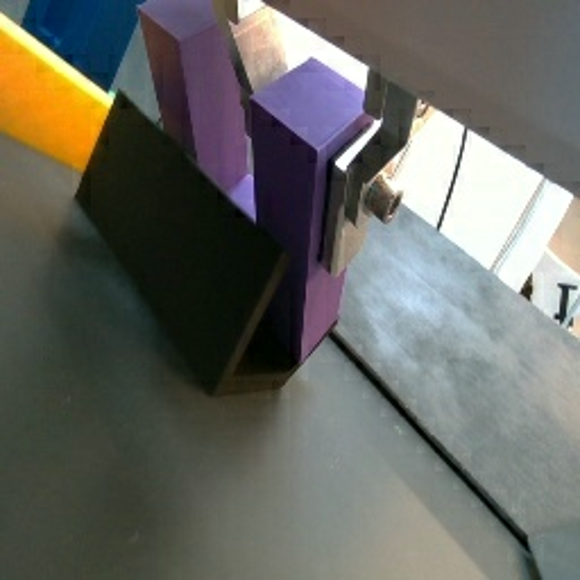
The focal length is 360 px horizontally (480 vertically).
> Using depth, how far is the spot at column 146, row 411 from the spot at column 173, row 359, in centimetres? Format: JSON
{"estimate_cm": 3.2}
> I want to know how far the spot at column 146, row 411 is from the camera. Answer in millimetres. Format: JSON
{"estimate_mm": 103}
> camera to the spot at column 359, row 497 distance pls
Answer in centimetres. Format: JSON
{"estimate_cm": 15.1}
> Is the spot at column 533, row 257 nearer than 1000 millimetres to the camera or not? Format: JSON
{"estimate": true}
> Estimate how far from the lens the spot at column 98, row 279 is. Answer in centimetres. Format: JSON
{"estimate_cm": 14.0}
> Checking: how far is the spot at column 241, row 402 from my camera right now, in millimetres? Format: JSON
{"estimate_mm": 144}
